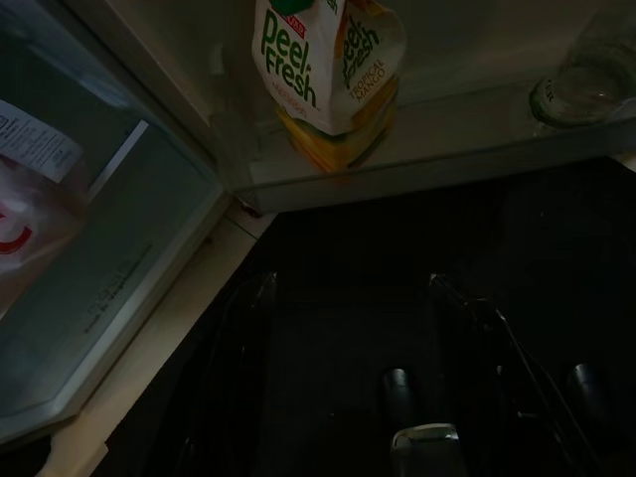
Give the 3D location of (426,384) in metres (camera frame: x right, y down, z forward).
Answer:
(0.167, 0.234, 0.633)

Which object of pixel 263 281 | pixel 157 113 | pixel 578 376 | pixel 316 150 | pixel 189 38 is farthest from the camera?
pixel 578 376

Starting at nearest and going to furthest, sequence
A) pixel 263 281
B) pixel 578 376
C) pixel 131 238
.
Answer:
pixel 263 281 < pixel 131 238 < pixel 578 376

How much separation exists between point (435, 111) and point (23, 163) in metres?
0.371

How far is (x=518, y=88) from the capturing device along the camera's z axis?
344mm

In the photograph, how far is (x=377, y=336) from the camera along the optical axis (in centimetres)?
65.3

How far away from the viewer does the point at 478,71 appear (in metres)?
0.350

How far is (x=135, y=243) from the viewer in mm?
554

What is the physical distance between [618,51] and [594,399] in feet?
1.842

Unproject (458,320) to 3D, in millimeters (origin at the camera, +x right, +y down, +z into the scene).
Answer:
(29, 18, 86)

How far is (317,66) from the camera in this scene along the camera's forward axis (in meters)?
0.201

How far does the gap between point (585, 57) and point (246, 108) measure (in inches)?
9.58

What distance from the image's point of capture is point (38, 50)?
0.459 m

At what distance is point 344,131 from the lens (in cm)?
25.3

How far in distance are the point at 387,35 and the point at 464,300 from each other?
0.181 metres

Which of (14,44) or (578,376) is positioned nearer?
(14,44)

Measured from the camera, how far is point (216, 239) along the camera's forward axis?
0.703 metres

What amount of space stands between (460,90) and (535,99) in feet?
0.229

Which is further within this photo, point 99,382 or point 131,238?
point 99,382

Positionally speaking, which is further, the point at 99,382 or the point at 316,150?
the point at 99,382

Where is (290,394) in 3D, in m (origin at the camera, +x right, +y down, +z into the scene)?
(-0.049, 0.256, 0.650)

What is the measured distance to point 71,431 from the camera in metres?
0.660

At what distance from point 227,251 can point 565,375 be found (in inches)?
22.92
